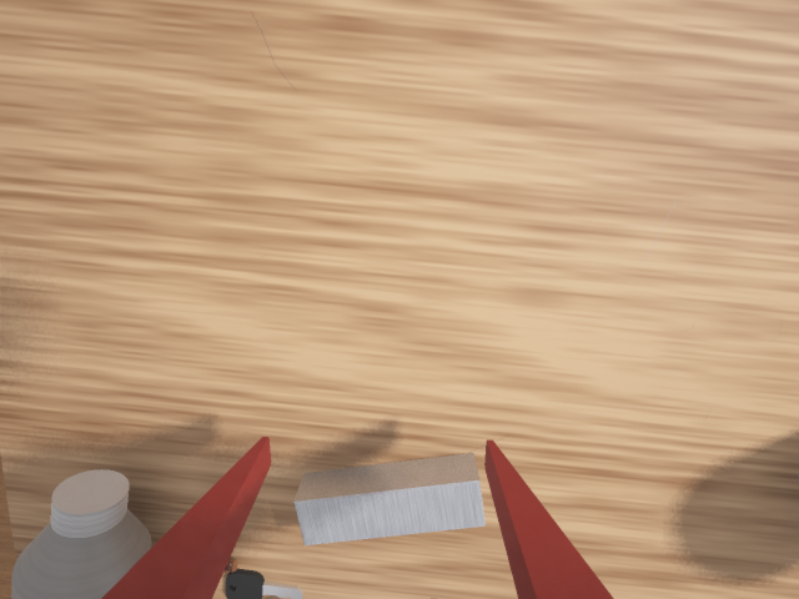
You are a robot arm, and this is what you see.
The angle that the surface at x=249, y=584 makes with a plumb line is 90°.
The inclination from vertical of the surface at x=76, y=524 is 76°.
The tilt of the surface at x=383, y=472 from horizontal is 90°.
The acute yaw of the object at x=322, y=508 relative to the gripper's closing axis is 9°.
